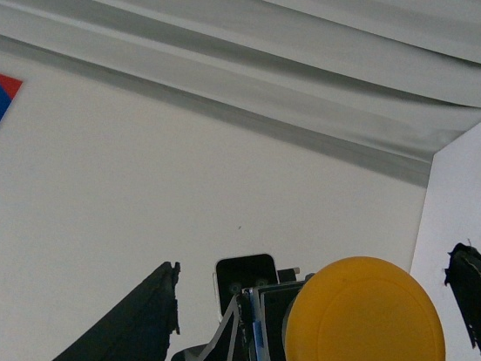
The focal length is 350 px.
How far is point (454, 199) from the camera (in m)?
0.706
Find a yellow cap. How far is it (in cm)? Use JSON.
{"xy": [365, 331], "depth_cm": 7.0}
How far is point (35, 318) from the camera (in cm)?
76.6
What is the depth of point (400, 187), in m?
0.860
